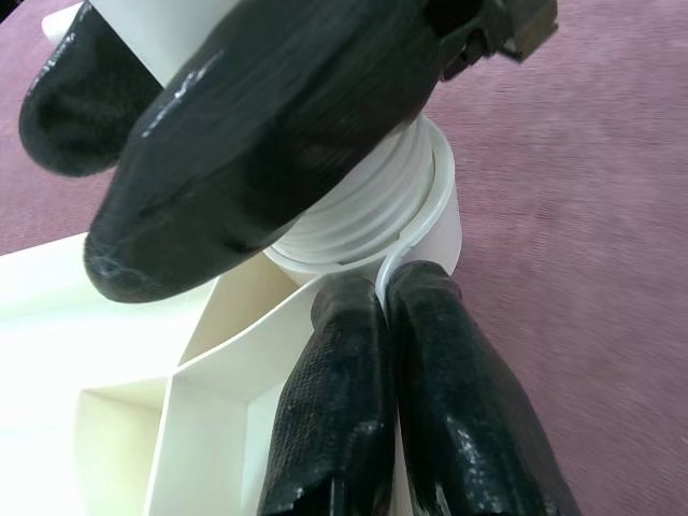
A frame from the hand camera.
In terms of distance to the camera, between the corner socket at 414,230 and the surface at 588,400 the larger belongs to the surface at 588,400.
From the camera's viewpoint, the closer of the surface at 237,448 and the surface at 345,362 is the surface at 345,362.
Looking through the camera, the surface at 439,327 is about 0.07 meters away.
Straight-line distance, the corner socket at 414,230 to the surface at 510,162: 0.11 meters.
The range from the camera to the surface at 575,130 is 0.19 meters.
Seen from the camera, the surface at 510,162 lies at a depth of 0.19 meters.
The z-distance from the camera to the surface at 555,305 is 0.15 meters.
